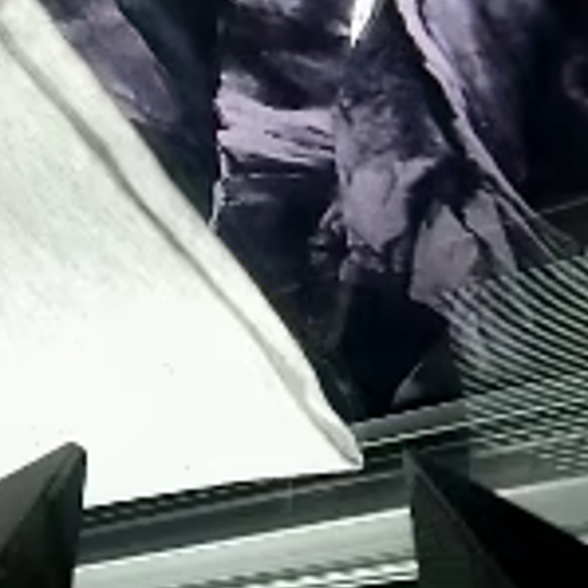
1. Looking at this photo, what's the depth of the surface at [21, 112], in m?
About 0.235 m
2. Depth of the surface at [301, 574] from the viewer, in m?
About 0.363 m
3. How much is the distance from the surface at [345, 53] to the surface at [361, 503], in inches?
About 6.9 in
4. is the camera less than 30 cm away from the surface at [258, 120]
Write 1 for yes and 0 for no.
1
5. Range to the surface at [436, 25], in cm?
About 21.4 cm
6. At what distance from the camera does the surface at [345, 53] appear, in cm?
About 22.0 cm
